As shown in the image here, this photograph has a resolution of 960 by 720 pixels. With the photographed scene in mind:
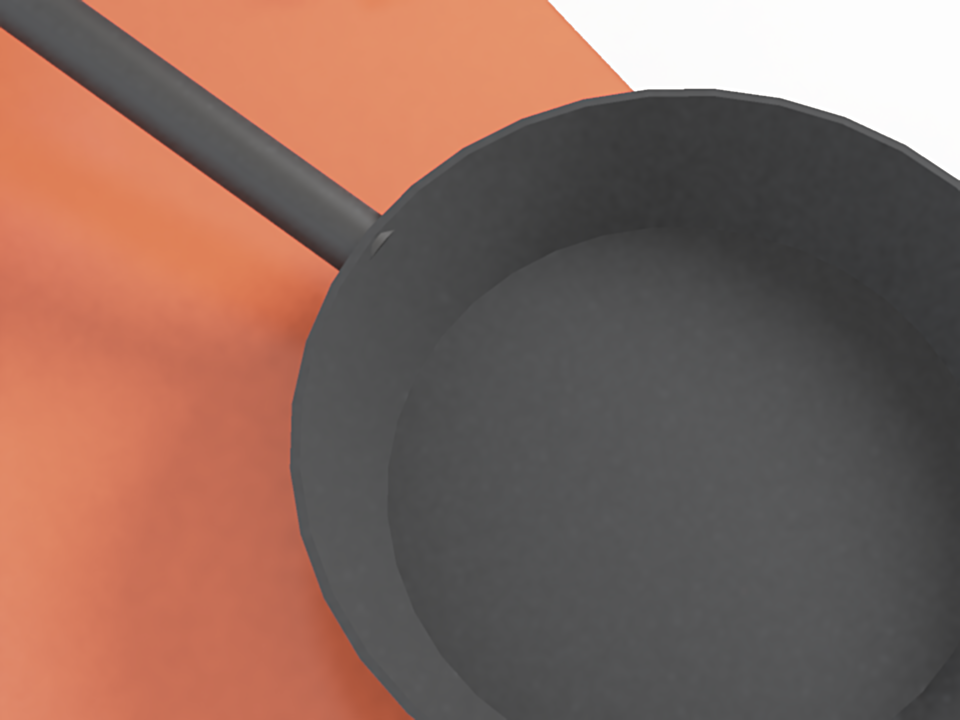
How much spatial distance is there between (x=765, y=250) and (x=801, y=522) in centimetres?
9.5

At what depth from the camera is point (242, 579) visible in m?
0.734

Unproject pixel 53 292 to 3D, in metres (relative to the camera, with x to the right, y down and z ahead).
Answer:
(-0.137, -0.022, 0.778)

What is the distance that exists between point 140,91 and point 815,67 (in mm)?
230

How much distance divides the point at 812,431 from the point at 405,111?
17.6 centimetres

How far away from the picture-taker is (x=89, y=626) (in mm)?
727

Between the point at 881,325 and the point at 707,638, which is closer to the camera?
the point at 707,638

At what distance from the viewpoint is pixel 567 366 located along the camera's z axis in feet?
2.497

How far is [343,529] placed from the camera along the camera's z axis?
2.329ft

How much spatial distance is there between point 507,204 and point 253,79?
0.109 meters

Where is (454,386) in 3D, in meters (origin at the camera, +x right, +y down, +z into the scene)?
(-0.008, 0.008, 0.758)

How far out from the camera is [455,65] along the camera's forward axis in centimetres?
81.7

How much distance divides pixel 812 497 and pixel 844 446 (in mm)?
20

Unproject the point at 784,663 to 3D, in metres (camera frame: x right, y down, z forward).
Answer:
(0.090, 0.090, 0.717)

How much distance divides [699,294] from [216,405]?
6.21 inches

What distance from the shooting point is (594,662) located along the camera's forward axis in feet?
2.352

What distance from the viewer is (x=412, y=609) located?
724 mm

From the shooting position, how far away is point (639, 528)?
0.736 m

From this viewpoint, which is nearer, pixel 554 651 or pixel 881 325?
pixel 554 651

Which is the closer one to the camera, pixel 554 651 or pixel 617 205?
pixel 554 651

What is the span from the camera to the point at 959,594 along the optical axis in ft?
2.383
